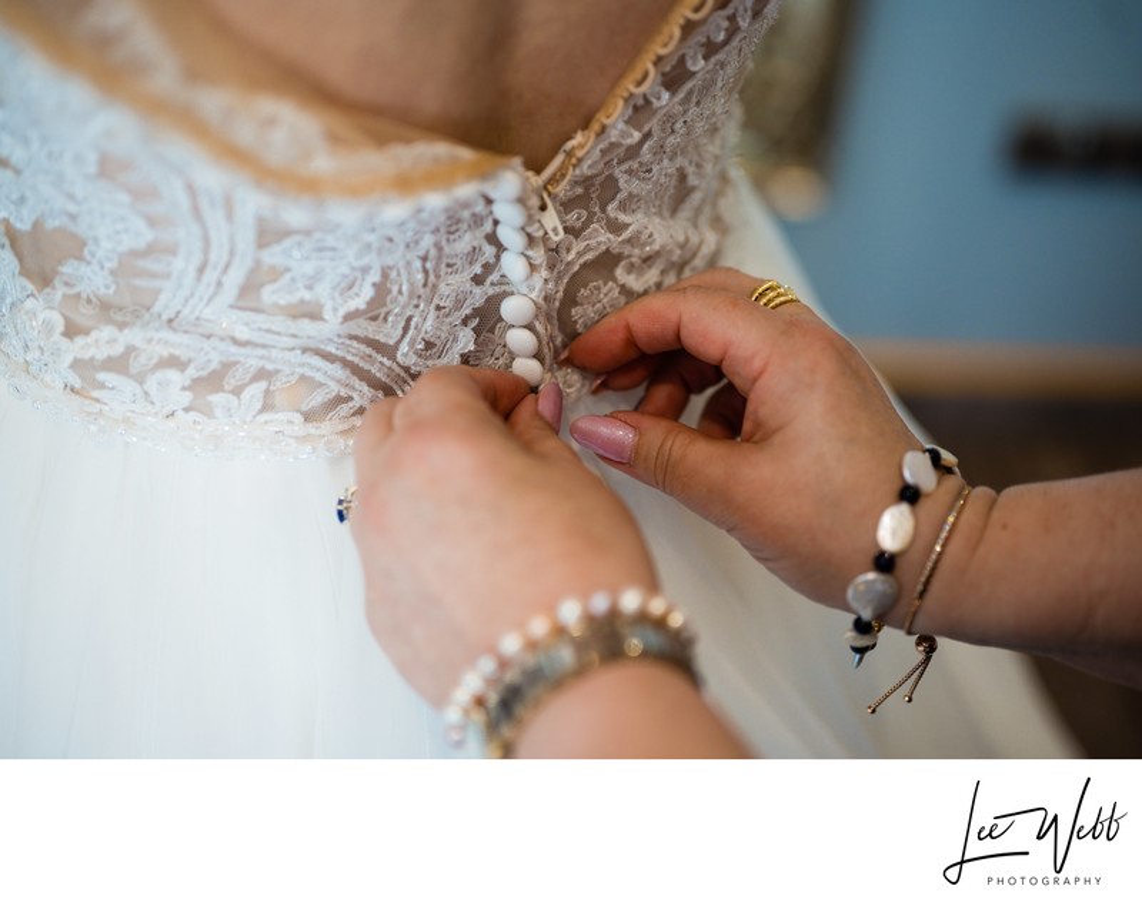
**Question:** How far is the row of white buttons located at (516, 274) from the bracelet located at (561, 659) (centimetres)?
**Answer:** 12.7 centimetres

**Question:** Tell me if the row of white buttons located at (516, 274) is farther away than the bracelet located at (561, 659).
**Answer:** yes

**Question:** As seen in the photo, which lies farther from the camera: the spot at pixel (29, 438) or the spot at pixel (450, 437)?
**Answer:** the spot at pixel (29, 438)

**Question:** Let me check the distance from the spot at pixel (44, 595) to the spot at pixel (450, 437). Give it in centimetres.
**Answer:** 16.0 centimetres

